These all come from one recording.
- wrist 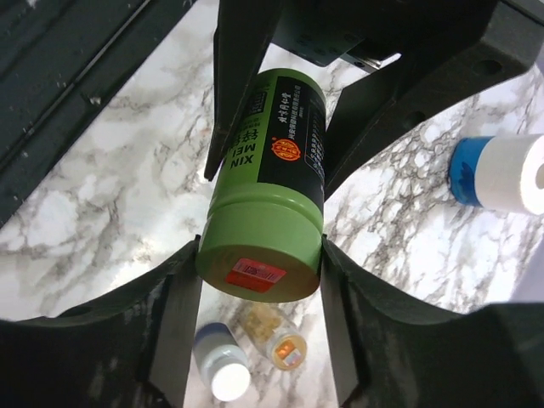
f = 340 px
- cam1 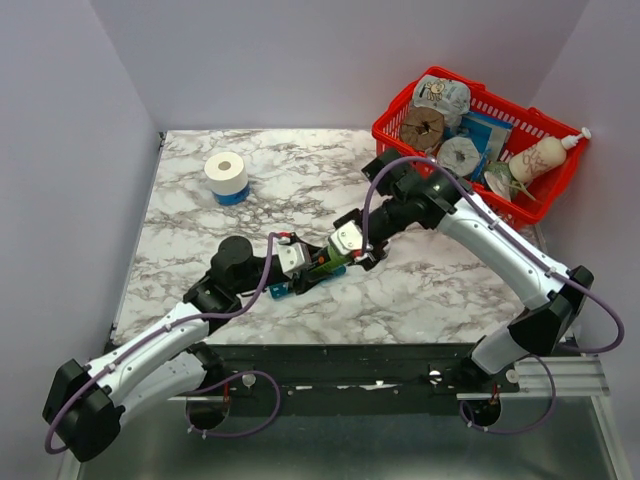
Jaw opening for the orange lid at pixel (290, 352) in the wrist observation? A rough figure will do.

4 cm

